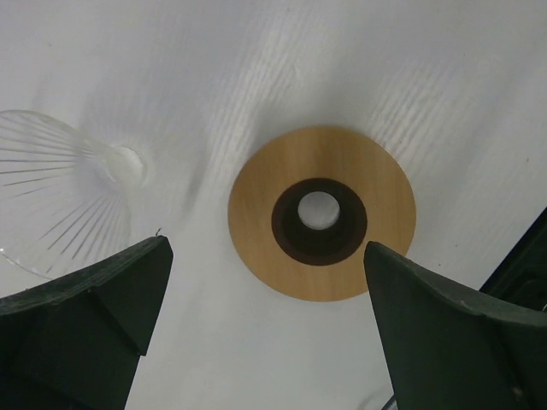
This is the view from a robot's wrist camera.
What's the distance from my viewpoint to the spot at pixel (485, 248)? Round it. Reply in plain English. Close to 23 cm.
Find the real distance, not the image one, between the spot at pixel (497, 254) and the spot at pixel (89, 219). Round it. Reply in plain English. ~31 cm
which is nearer, the spot at pixel (374, 34) or the spot at pixel (89, 219)
Reply in plain English. The spot at pixel (374, 34), I think.
Work out how far the spot at pixel (258, 251) is from the camera's viewpoint. Round it. Reply in plain English. Somewhere near 23 cm.
the depth at the spot at pixel (526, 313)? Round it. Reply in plain English. The spot at pixel (526, 313) sits about 7 cm away.
